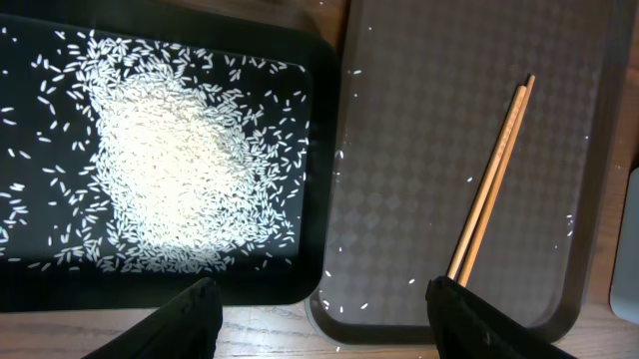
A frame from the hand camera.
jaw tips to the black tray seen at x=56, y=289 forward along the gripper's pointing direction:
83 mm.
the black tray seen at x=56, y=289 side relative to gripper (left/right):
Left.
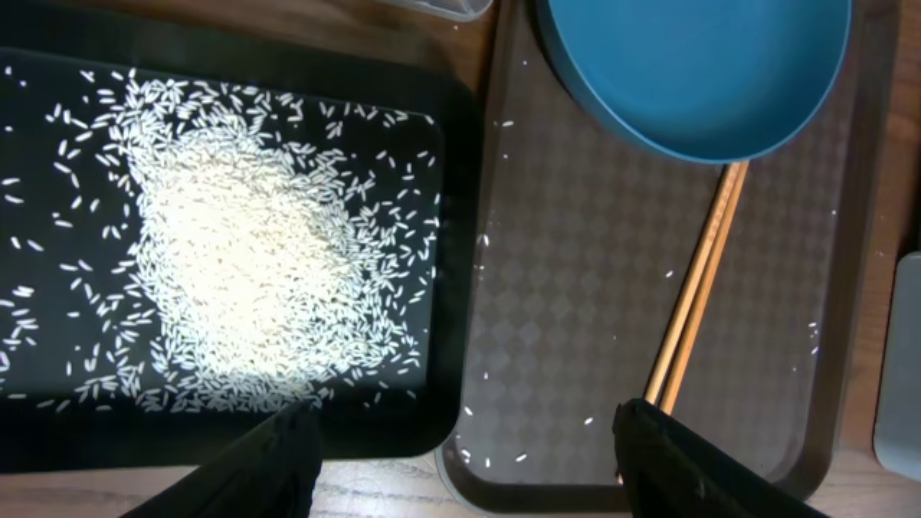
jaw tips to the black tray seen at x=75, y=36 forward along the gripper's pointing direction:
151 mm.
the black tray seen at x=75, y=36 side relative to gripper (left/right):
Left.
